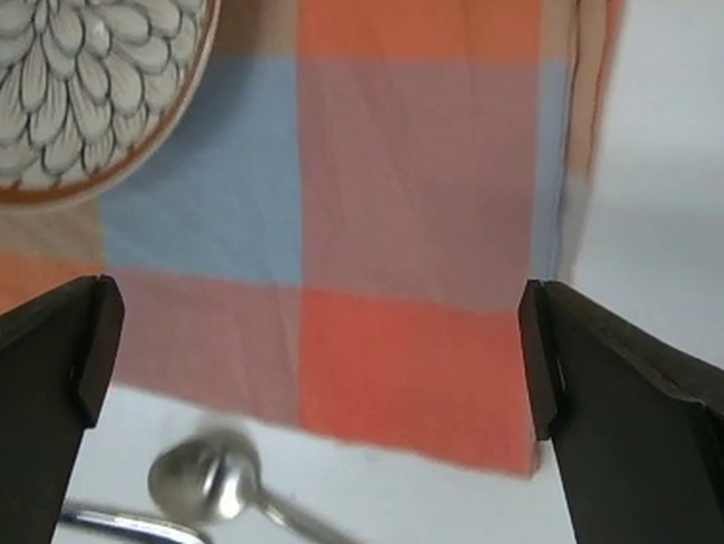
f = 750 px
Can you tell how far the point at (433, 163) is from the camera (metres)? about 0.312 m
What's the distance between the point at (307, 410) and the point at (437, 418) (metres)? about 0.061 m
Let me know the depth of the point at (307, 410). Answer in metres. about 0.355 m
